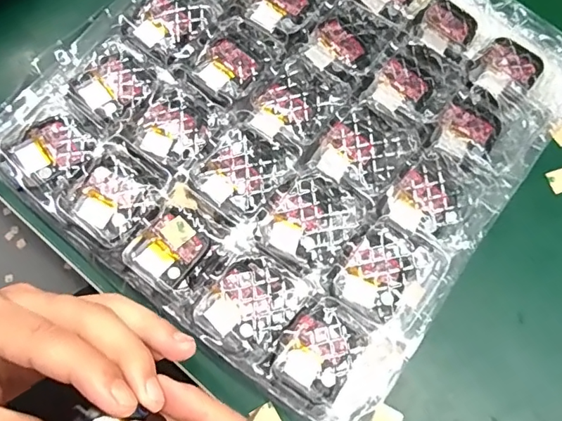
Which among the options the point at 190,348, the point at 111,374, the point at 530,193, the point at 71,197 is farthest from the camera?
the point at 530,193

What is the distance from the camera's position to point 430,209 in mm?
284

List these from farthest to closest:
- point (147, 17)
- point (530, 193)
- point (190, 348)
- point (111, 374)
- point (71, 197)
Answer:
point (530, 193)
point (147, 17)
point (71, 197)
point (190, 348)
point (111, 374)

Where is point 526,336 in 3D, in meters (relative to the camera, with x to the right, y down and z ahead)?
(0.154, 0.079, 0.325)

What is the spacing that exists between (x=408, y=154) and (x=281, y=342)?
0.130 m

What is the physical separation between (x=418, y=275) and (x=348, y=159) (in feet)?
0.247

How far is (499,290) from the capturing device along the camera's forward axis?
328 millimetres

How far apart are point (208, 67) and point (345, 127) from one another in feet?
0.309

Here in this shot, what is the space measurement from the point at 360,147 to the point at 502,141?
3.40 inches

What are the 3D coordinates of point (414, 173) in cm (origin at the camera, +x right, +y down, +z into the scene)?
(7.6, -2.2, 28.7)

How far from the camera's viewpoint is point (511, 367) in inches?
12.61

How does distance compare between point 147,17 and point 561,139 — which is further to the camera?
point 561,139

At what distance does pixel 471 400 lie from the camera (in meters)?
0.312

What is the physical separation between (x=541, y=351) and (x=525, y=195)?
3.98 inches

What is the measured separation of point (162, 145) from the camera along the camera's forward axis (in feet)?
0.940

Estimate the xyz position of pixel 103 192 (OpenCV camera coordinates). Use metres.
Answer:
(-0.105, -0.011, 0.278)

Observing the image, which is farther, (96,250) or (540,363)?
(540,363)

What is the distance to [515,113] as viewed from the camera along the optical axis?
303 millimetres

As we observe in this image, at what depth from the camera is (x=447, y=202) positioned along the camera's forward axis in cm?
28.5

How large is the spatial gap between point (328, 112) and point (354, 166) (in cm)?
3.6

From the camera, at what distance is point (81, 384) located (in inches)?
6.99

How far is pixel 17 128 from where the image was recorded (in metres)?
0.278

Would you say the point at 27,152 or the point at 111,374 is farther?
the point at 27,152
